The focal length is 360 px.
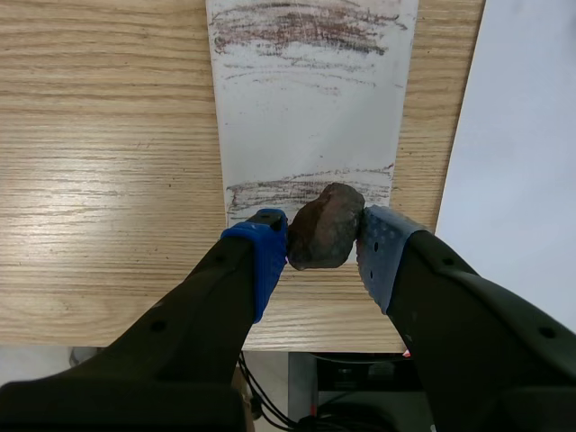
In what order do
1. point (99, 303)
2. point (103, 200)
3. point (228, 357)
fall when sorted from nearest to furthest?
point (228, 357) < point (103, 200) < point (99, 303)

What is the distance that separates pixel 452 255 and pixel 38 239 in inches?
6.61

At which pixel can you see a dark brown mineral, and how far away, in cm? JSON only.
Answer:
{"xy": [326, 227], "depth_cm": 12.6}

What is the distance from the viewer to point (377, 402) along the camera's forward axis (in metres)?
0.413

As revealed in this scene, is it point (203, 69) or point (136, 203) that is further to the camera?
point (136, 203)

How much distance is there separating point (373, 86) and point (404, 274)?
6.1 centimetres

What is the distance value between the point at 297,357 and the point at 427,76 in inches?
17.14

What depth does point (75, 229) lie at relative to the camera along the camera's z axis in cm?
15.3

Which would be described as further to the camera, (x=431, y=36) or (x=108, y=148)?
(x=108, y=148)

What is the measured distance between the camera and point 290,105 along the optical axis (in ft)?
0.381

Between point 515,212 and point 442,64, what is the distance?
0.229 ft

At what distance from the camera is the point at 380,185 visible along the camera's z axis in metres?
0.129

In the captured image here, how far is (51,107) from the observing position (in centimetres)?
12.8

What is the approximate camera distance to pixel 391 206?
0.146 meters

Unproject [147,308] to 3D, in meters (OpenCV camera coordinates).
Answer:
(-0.071, 0.042, 0.174)

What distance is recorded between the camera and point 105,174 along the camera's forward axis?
0.459ft

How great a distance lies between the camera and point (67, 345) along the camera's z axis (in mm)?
189

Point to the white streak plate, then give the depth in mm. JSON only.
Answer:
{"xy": [310, 107], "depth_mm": 116}

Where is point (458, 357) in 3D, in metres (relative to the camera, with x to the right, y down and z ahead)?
(0.042, 0.034, 0.089)
